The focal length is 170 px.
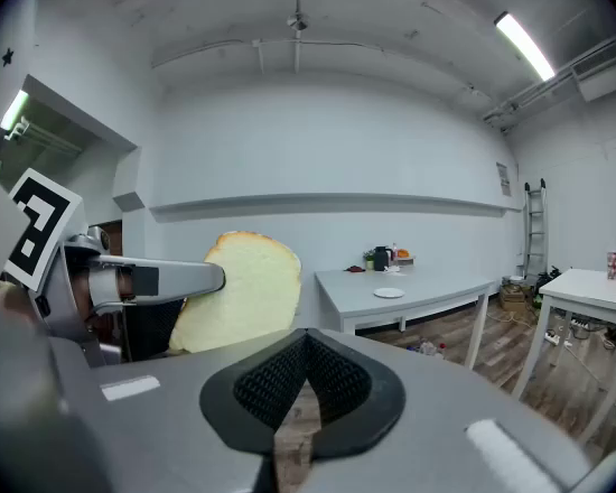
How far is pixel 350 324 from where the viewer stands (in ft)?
2.127

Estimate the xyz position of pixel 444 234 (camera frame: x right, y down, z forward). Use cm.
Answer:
(162.9, -12.9, 170.1)

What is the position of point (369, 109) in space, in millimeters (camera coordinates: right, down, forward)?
(675, -1512, 1487)

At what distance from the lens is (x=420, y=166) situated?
5.008ft

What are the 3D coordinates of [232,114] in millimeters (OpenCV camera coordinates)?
(-786, -1355, 1387)

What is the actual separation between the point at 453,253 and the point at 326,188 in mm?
1754

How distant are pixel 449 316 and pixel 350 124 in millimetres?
2555

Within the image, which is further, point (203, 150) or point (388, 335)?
point (388, 335)

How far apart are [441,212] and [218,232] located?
2.505 meters

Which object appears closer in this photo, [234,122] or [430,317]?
[234,122]

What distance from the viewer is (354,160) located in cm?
147.7

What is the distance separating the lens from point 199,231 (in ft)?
5.011

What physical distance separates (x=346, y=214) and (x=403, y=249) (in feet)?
2.386

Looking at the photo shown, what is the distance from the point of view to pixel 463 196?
61.46 inches

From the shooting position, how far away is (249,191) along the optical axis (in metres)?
1.418

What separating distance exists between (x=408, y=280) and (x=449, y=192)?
1399mm

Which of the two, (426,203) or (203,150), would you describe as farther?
(426,203)

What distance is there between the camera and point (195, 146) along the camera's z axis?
1.376 metres

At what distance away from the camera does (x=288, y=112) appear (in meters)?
1.427

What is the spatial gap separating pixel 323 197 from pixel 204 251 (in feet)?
4.236

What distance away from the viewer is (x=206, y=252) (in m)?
1.533
